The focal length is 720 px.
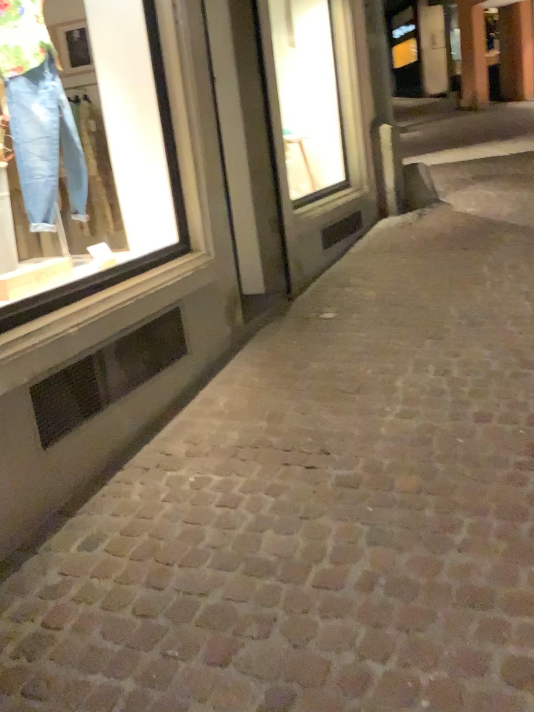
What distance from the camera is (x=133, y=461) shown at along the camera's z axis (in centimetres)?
294

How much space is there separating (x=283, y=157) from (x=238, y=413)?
229cm

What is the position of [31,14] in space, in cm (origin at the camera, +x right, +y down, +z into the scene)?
(-111, -161, 333)

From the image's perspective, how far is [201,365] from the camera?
3715 mm

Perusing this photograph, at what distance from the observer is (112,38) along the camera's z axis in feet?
12.0

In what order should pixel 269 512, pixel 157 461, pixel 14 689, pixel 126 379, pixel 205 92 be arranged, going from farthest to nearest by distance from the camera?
pixel 205 92, pixel 126 379, pixel 157 461, pixel 269 512, pixel 14 689

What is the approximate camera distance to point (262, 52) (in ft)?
14.8

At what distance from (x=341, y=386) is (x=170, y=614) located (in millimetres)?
1534

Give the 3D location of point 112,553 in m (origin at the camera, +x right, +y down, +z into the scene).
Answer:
(-0.50, 0.63, 2.36)

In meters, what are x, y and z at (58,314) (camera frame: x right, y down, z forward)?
(-0.82, -0.16, 2.81)

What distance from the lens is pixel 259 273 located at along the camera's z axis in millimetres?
4755

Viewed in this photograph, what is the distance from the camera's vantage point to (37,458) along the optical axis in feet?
8.45

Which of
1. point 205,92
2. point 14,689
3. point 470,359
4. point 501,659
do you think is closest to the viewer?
point 501,659

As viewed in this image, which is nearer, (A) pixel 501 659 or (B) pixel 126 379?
(A) pixel 501 659

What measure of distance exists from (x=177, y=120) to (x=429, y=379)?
71.2 inches

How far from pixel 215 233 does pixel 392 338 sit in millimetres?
1092

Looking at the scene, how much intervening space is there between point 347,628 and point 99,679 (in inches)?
25.3

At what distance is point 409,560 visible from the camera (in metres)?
2.12

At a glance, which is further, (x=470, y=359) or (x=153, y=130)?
(x=153, y=130)

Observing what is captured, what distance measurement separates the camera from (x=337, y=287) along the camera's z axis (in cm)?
480

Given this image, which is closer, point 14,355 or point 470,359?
point 14,355

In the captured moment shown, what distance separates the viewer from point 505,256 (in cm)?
494

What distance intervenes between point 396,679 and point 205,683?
459 millimetres
